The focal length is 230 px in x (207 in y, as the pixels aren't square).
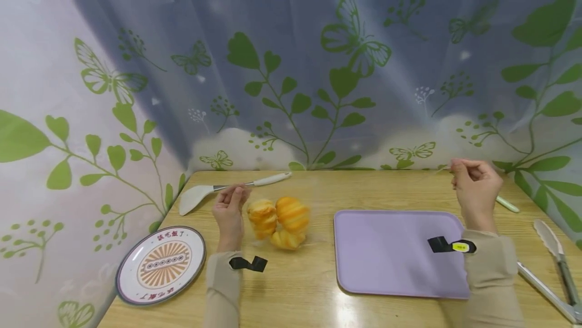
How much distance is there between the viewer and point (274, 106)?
0.592 meters

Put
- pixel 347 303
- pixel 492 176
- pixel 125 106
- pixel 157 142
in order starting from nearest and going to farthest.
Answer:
pixel 492 176 → pixel 347 303 → pixel 125 106 → pixel 157 142

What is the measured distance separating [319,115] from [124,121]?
47.4cm

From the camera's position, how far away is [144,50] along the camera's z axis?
0.529m

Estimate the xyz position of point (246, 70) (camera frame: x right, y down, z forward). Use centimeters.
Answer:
(-10.6, -24.5, 54.1)

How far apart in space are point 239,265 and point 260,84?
1.451 ft

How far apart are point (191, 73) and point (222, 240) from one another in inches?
17.00

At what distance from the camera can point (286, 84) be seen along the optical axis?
21.03 inches

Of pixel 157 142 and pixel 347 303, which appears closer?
pixel 347 303

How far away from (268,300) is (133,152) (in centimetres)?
48.8

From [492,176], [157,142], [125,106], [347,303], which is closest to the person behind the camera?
[492,176]

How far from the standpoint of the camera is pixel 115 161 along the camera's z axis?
0.508 metres

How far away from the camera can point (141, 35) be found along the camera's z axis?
20.21 inches

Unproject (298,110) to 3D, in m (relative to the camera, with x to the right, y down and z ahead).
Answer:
(0.018, -0.152, 0.586)

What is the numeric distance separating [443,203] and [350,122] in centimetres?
34.3

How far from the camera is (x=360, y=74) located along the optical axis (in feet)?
1.582

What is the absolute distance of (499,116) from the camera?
54.3 centimetres

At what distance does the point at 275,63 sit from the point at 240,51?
0.278 ft

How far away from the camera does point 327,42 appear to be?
0.445 metres

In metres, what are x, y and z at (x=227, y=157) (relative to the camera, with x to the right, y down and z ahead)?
(-0.206, -0.025, 0.745)

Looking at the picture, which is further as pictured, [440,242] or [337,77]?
[337,77]

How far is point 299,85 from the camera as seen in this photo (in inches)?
20.92
